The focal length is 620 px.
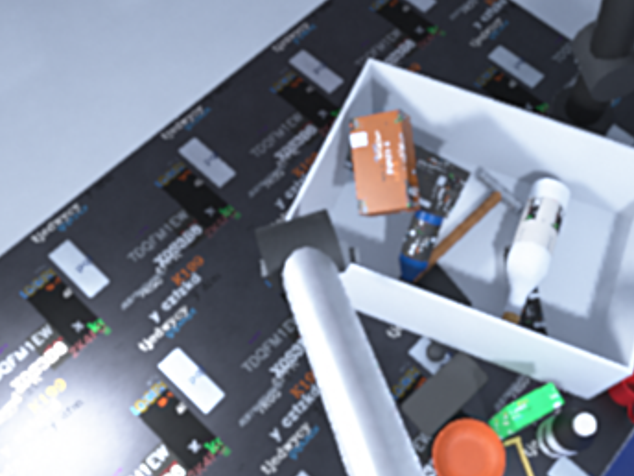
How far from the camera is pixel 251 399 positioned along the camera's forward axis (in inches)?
45.36

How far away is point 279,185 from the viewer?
1.33m

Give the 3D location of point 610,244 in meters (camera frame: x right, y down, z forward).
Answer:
(0.600, 0.012, 1.202)

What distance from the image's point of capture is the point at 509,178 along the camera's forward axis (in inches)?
50.65

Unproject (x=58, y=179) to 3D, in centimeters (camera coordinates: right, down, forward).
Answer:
(-88.9, -20.0, 233.4)

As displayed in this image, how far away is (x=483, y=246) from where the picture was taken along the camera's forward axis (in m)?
1.23

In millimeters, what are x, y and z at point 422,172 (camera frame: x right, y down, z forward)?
(186, -115, 1076)

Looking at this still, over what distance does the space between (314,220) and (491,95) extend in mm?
929

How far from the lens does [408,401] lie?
3.648 ft

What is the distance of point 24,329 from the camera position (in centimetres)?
125.2

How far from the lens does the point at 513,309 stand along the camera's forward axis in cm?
106.7

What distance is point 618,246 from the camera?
1.20m

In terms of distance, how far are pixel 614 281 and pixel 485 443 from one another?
418 millimetres

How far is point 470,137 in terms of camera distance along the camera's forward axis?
48.44 inches
